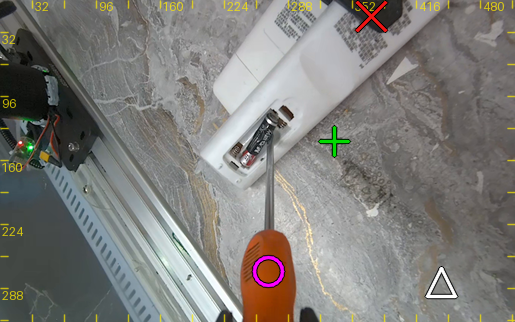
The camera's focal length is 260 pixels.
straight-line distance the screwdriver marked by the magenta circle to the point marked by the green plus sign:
12.8 centimetres.
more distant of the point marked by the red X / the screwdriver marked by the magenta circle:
The point marked by the red X.
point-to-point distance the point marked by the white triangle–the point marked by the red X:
16.5 centimetres.
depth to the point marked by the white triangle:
16.5 centimetres.
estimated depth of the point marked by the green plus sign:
19.4 centimetres.
